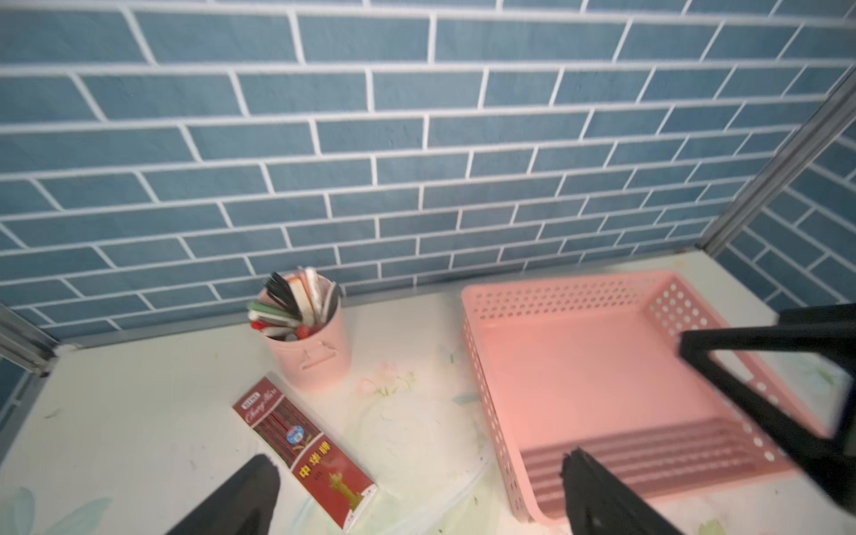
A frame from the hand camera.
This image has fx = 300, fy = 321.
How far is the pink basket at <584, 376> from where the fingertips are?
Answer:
roughly 0.410m
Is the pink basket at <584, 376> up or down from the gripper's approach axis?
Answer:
down
